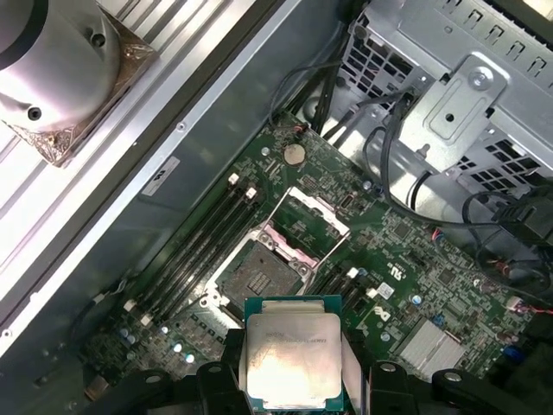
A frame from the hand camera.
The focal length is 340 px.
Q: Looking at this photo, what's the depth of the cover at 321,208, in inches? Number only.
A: 12.6
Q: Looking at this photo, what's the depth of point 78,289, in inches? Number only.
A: 9.2
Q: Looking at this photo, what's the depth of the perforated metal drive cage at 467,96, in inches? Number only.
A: 9.6
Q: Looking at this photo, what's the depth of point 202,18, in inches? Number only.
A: 14.3
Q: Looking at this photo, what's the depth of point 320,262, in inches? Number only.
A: 11.6
